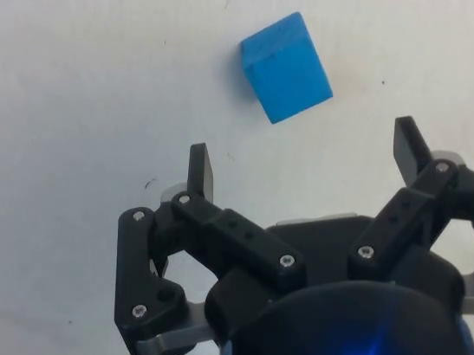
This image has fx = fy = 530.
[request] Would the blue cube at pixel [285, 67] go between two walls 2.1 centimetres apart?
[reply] no
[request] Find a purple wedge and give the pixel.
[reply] purple wedge not found
